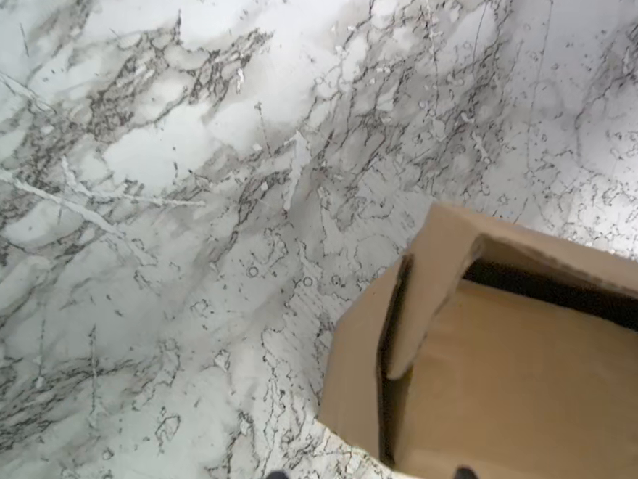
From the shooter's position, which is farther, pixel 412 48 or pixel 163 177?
pixel 412 48

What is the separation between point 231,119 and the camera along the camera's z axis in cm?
29.8

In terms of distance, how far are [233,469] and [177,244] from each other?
11.2 cm

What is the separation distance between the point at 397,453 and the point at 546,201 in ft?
0.802

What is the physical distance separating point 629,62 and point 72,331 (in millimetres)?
407

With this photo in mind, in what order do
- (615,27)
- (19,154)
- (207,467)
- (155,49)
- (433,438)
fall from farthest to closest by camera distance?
(615,27) > (155,49) > (19,154) > (207,467) > (433,438)

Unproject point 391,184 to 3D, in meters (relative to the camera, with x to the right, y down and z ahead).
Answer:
(0.047, -0.032, 0.299)

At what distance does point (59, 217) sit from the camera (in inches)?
10.76

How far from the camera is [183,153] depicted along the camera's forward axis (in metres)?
0.289

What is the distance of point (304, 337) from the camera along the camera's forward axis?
271 mm

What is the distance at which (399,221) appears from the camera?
0.963 feet

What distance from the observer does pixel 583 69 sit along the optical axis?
338mm

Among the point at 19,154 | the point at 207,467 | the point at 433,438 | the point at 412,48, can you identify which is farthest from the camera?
the point at 412,48

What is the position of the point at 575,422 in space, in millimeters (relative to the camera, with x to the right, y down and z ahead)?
(66, 43, 120)

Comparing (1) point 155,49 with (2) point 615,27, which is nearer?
(1) point 155,49

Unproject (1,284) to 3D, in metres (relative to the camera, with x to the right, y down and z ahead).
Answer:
(-0.157, 0.020, 0.263)

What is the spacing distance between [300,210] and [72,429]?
0.152 meters

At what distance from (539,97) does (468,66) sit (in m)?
0.054

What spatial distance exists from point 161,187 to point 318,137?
9.5 centimetres

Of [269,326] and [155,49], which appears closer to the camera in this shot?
[269,326]

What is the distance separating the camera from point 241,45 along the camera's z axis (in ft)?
1.020

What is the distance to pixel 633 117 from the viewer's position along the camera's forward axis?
333mm

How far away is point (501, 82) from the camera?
32.7cm
